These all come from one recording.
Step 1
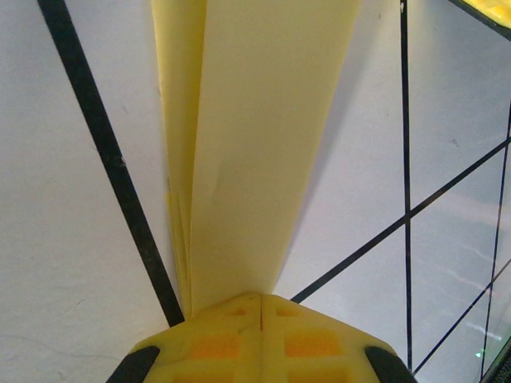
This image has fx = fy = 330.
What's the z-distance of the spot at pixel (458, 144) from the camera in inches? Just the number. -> 5.8
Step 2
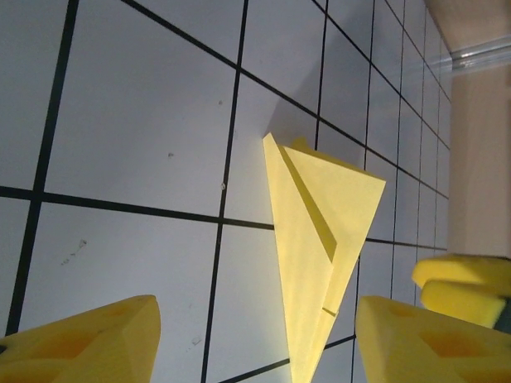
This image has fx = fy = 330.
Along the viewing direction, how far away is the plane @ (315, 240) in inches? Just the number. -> 8.8
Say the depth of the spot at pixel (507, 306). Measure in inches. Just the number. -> 6.3
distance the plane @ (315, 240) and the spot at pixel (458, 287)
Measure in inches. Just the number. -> 3.4
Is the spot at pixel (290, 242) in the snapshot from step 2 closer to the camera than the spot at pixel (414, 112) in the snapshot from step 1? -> No
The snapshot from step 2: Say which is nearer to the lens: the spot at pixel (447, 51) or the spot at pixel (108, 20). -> spot at pixel (108, 20)
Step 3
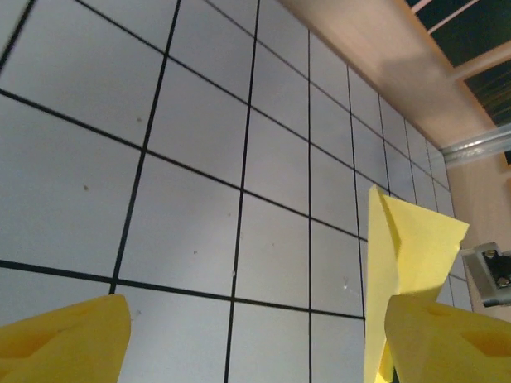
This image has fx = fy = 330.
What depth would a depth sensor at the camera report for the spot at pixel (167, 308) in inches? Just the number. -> 9.2
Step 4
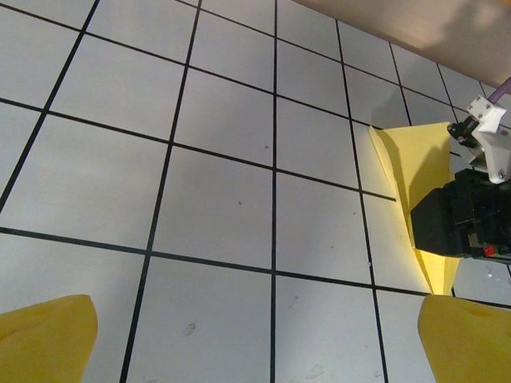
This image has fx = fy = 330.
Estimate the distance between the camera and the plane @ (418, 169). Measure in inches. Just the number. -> 14.1
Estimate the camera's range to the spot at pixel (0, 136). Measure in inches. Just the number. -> 9.2
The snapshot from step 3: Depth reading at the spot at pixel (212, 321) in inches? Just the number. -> 10.0
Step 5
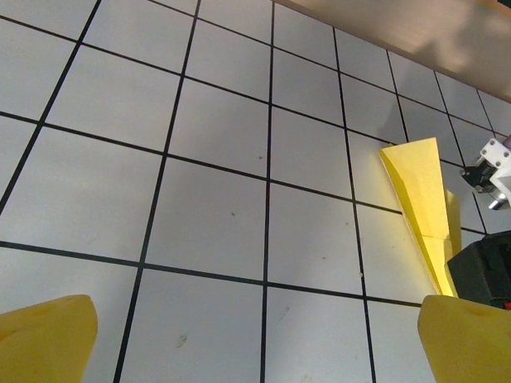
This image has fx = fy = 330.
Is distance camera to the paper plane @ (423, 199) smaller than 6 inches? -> No
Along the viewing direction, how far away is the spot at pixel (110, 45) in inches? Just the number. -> 12.6
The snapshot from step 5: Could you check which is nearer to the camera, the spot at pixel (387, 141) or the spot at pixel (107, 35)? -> spot at pixel (107, 35)
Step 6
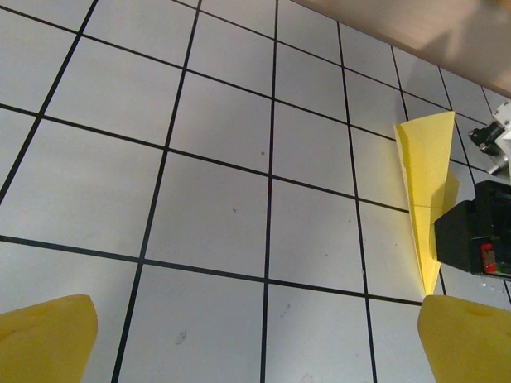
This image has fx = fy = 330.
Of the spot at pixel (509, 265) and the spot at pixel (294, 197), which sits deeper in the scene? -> spot at pixel (294, 197)
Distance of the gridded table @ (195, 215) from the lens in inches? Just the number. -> 10.6
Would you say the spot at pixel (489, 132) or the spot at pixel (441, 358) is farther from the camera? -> spot at pixel (489, 132)
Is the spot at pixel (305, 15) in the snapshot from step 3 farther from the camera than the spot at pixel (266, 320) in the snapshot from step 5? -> Yes
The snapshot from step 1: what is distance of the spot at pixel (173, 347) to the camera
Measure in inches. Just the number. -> 2.5
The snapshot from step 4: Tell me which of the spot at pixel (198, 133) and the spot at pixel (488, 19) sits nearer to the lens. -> spot at pixel (198, 133)
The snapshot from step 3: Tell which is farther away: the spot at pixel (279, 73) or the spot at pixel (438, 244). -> spot at pixel (279, 73)
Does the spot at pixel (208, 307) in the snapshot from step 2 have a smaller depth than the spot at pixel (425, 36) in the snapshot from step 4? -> Yes
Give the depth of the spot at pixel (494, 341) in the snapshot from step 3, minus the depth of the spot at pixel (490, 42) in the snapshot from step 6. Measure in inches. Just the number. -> -18.4
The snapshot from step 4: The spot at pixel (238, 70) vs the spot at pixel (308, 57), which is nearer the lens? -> spot at pixel (238, 70)
